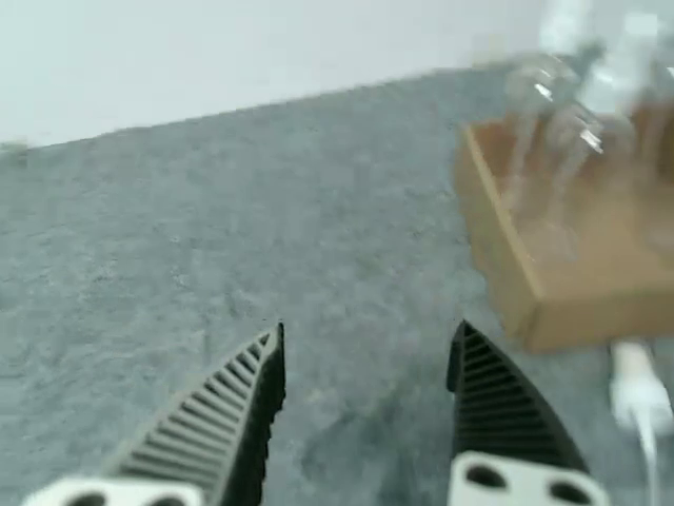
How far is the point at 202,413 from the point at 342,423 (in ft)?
0.47

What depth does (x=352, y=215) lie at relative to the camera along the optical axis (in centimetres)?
30.4

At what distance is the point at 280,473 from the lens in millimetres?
211

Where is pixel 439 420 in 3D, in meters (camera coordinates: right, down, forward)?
(0.048, 0.075, 0.220)

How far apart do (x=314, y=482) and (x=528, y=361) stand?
0.383ft

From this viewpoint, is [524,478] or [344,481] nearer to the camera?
[524,478]

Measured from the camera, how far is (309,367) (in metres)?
0.24

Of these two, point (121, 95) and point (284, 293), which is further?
point (121, 95)

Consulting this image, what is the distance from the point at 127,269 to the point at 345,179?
0.498ft

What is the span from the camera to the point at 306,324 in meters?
0.26

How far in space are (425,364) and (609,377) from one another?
0.279ft

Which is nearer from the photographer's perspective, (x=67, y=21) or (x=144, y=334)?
(x=144, y=334)

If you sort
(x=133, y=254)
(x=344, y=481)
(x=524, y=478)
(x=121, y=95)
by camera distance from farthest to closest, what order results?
(x=121, y=95) > (x=133, y=254) > (x=344, y=481) > (x=524, y=478)

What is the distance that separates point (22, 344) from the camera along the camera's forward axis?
265 millimetres

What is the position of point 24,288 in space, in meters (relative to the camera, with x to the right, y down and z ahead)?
(-0.189, 0.019, 0.290)

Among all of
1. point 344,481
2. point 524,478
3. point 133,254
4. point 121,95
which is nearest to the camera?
point 524,478

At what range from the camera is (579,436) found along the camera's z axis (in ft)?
0.69

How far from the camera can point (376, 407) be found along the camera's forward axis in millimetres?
225

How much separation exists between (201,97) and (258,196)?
0.17 m

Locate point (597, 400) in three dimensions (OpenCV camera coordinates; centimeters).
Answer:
(12.0, 6.6, 21.9)

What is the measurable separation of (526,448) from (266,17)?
42.3 centimetres

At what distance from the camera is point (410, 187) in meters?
0.32

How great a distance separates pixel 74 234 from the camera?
0.32 metres
